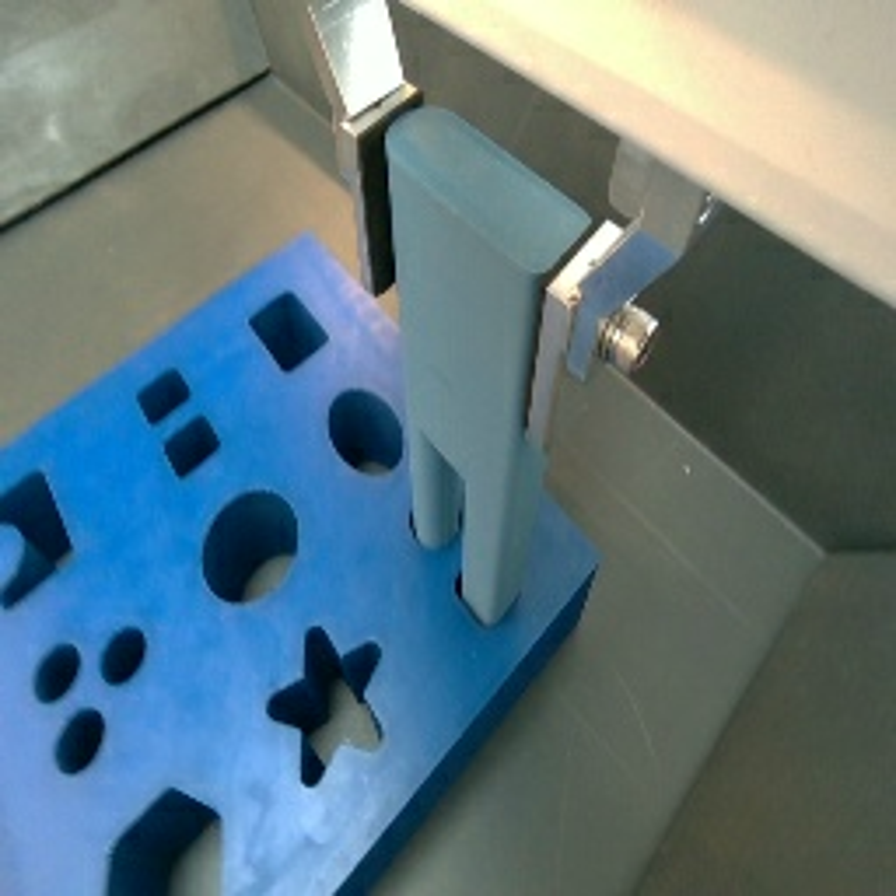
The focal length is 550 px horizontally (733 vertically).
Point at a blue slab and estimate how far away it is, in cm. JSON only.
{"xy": [148, 705], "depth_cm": 22.0}
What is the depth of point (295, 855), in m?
0.194
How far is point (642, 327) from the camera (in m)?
0.106
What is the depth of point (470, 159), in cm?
12.3
